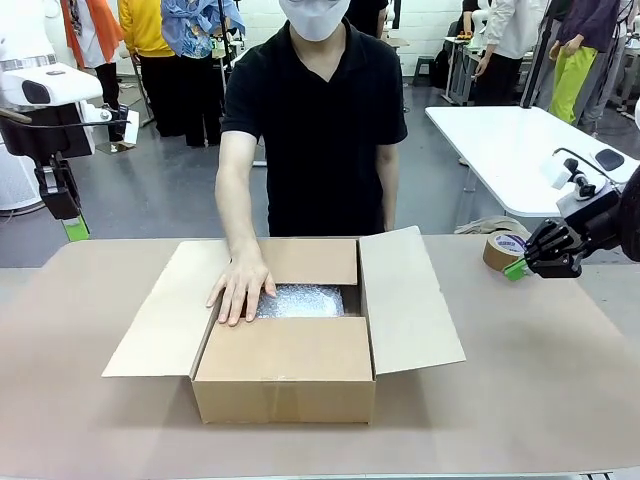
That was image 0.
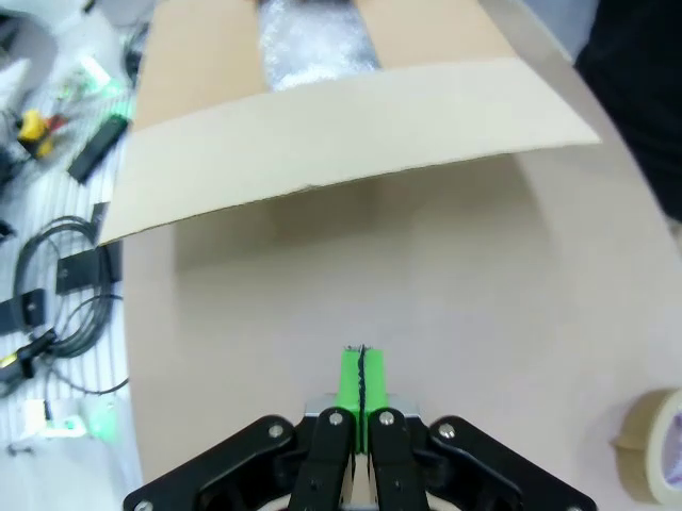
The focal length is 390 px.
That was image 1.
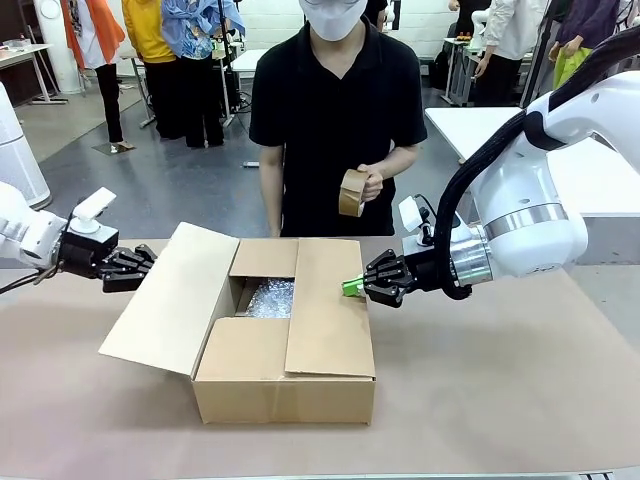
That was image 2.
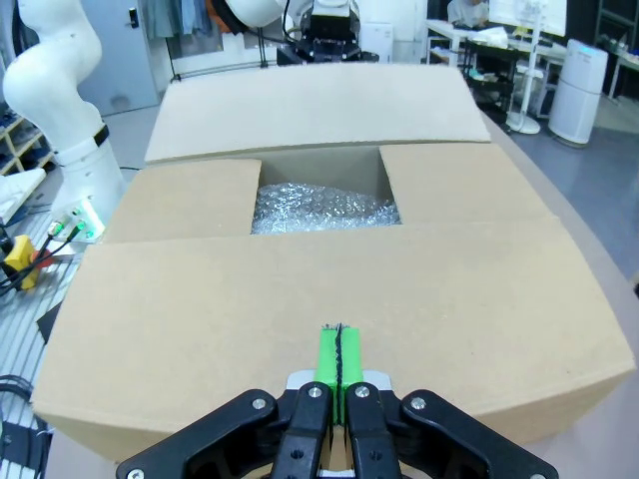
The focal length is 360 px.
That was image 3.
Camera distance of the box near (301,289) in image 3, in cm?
19
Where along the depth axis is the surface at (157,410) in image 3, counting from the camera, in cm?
15
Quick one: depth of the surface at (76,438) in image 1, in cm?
39
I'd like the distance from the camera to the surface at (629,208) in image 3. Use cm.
182
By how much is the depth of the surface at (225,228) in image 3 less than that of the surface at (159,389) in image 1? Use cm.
7
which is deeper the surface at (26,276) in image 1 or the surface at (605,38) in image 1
surface at (26,276) in image 1
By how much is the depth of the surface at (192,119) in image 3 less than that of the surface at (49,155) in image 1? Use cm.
28
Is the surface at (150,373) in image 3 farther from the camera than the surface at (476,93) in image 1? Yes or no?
No
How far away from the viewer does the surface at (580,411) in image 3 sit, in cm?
17
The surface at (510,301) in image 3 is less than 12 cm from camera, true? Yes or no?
No
